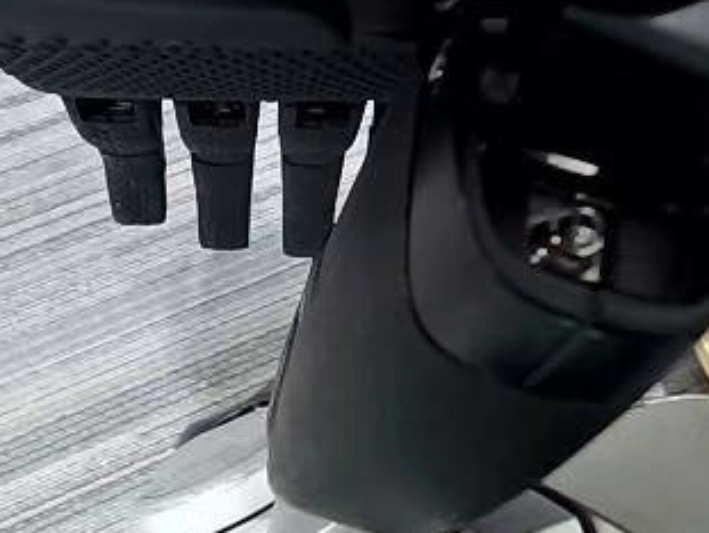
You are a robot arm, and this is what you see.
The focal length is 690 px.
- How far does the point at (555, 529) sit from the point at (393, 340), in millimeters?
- 31 mm
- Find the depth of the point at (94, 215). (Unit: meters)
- 0.549 m
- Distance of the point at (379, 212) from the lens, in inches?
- 2.7 in
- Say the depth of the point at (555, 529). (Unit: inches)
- 3.3 in
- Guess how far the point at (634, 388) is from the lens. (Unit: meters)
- 0.065 m
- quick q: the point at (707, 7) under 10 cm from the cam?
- yes
